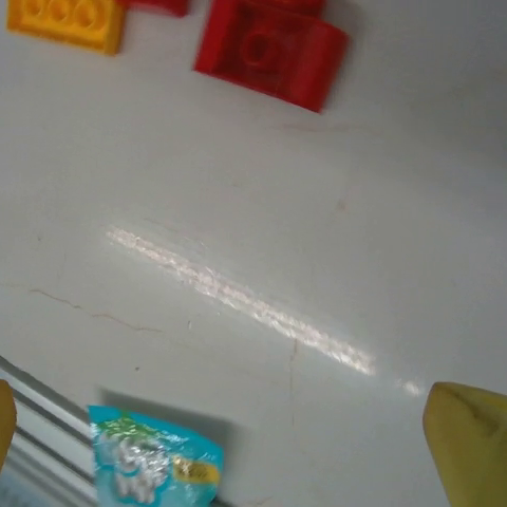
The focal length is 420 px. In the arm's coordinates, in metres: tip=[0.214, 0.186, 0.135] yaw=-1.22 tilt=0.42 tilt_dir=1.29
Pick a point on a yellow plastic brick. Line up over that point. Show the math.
Yellow plastic brick: pixel (87, 23)
Where the gripper would land: (301, 271)
Error right in the picture ≈ -0.112 m
Error up in the picture ≈ 0.120 m
Picture right, in the arm's axes = (cos(yaw), sin(yaw)) = (cos(-1.22), sin(-1.22)) = (0.344, -0.939)
Picture up, in the arm's axes = (-sin(yaw), cos(yaw)) = (0.939, 0.344)
Move = error right × picture right + error up × picture up = -0.112 × (0.344, -0.939) + 0.120 × (0.939, 0.344) = (0.074, 0.146) m
Goal = tip + move = (0.214, 0.186) + (0.074, 0.146) = (0.288, 0.332) m
Distance to move = √(0.074² + 0.146²) = 0.164 m
Lined up before the move (within 0.02 m)? 0.164 ≥ 0.02, so no
